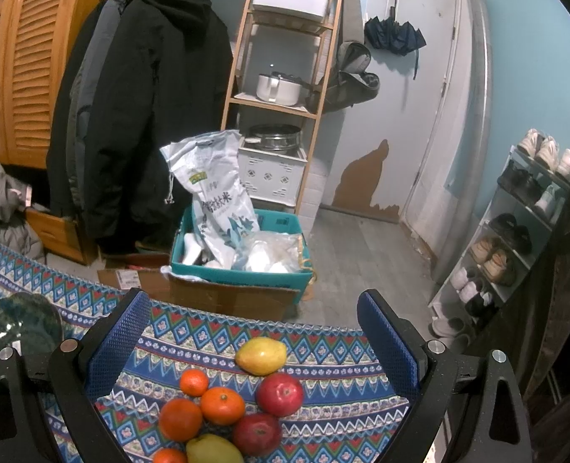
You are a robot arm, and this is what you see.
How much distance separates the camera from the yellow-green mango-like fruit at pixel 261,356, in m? Looks like 0.359 m.
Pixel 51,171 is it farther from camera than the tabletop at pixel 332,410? yes
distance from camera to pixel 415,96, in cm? I'd say 137.9 cm.
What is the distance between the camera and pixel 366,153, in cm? Somewhere near 159.9 cm.
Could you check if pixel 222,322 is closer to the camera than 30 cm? no
